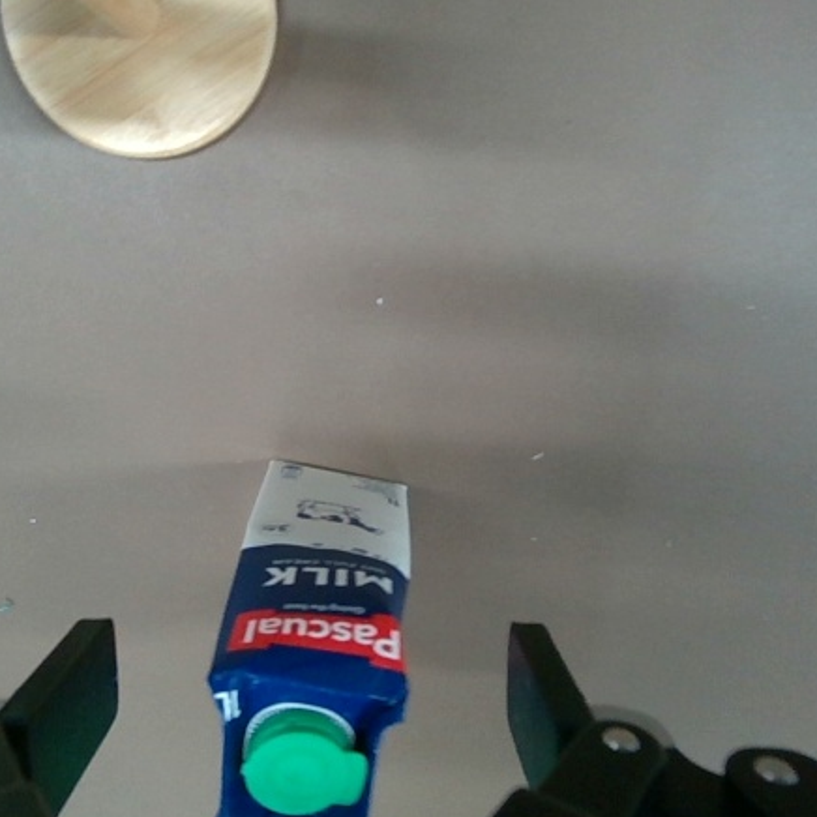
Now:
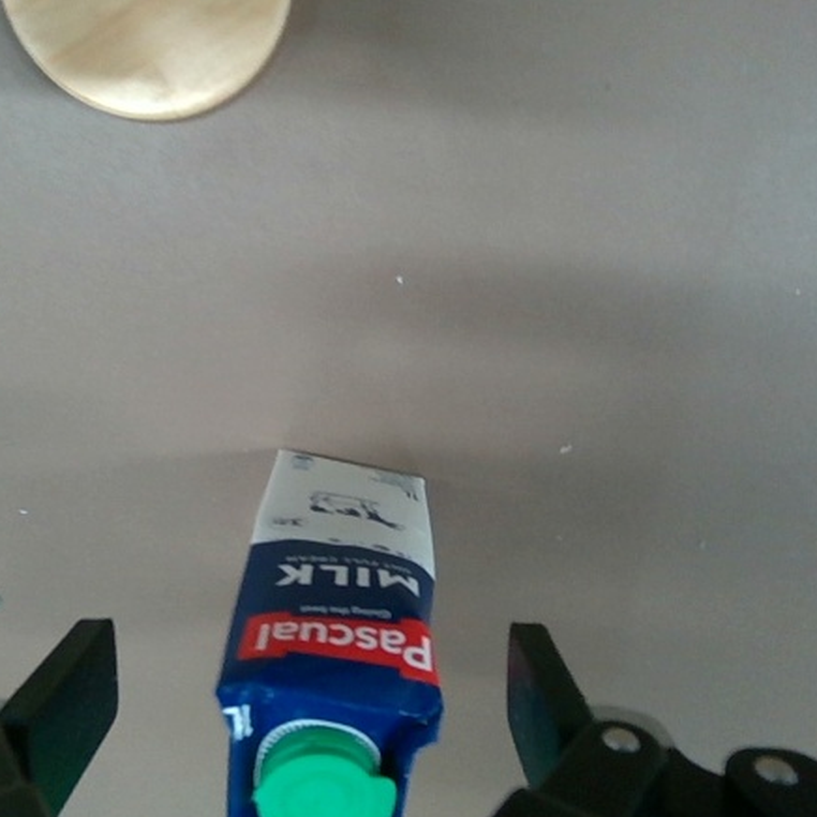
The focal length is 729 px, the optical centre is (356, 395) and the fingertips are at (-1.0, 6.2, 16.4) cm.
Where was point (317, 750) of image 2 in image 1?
[297, 729]
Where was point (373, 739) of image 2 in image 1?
[347, 719]
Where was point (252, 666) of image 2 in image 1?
[239, 656]
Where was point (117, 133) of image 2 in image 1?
[116, 171]
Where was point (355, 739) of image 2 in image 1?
[330, 719]
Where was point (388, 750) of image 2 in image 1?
[361, 729]
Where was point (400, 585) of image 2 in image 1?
[374, 584]
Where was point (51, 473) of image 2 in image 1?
[56, 483]
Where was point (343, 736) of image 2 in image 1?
[320, 717]
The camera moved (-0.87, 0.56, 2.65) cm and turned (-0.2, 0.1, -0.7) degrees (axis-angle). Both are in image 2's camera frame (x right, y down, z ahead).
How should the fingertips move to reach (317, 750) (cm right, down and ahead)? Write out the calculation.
Match in image 1: (297, 729)
Lens distortion: small
Without the rotation = (297, 729) rotated by (0.2, -0.1, 0.7) degrees = (292, 725)
Shift in x = 292 - 317 = -25 px
Pixels from centre = 292 - 356 = -64 px
Depth = (focal length * move right - pixels from centre * move ahead) / shift = (729 * (-0.87) - (-64) * 2.65) / (-25) = (-634.23 - (-169.6)) / (-25) = -464.63 / (-25) = 18.6 cm
Right of the camera = (x - centre x) * depth / focal length = (317 - 356) * 18.6 / 729 = -1.0 cm
Down from the camera = (y - centre y) * depth / focal length = (750 - 395) * 18.6 / 729 = 9.1 cm
From the fingertips = (right, down, depth) - fingertips = (-1.0, 9.1, 18.6) - (-1.0, 6.2, 16.4) = (0.0, 2.9, 2.2) cm
Would the fingertips close on that exact spot? no
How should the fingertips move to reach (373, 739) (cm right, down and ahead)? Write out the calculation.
Match in image 1: (347, 719)
Lens distortion: small
Without the rotation = (347, 719) rotated by (0.2, -0.1, 0.7) degrees = (342, 716)
Shift in x = 342 - 373 = -31 px
Pixels from centre = 342 - 356 = -14 px
Depth = (focal length * move right - pixels from centre * move ahead) / shift = (729 * (-0.87) - (-14) * 2.65) / (-31) = (-634.23 - (-37.1)) / (-31) = -597.13 / (-31) = 19.3 cm
Right of the camera = (x - centre x) * depth / focal length = (373 - 356) * 19.3 / 729 = 0.5 cm
Down from the camera = (y - centre y) * depth / focal length = (739 - 395) * 19.3 / 729 = 9.1 cm
From the fingertips = (right, down, depth) - fingertips = (0.5, 9.1, 19.3) - (-1.0, 6.2, 16.4) = (1.5, 2.9, 2.9) cm
Would the fingertips close on that exact spot? no
